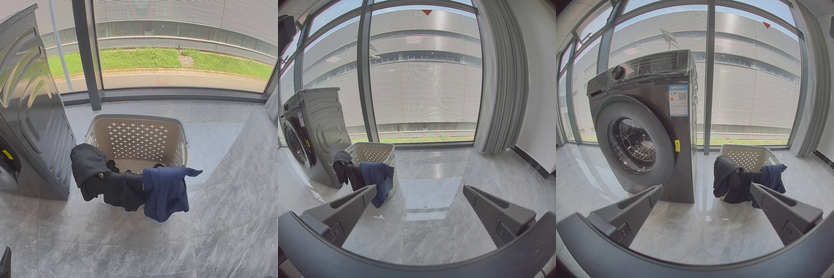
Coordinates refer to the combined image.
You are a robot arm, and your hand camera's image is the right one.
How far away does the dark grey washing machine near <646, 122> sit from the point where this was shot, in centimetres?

The camera is 32.6 centimetres from the dark grey washing machine near <646, 122>.

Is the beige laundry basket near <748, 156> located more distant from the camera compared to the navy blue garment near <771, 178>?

yes

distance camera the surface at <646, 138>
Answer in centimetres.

It's roughly 48.1 centimetres from the lens.

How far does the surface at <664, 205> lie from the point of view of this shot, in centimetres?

58.0 centimetres or so.

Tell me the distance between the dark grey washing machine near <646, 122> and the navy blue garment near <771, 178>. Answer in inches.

About 25.3 inches.

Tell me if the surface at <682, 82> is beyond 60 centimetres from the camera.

no

